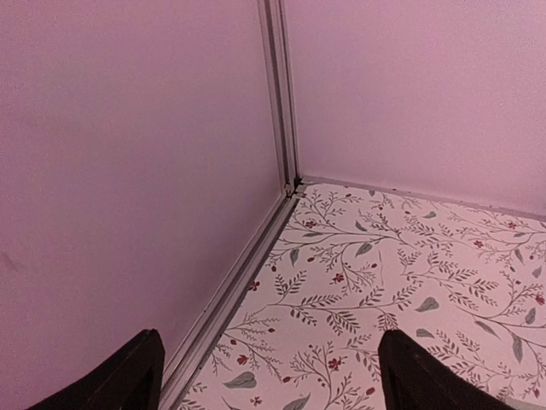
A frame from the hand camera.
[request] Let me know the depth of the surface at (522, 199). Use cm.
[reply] 37.8 centimetres.
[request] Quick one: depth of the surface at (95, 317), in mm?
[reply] 206 millimetres.
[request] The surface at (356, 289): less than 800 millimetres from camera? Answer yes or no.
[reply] Yes.
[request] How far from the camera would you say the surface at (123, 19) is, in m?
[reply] 0.187 metres.
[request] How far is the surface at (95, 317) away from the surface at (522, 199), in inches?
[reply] 24.7 inches.
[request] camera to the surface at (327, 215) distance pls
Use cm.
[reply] 44.6 centimetres.
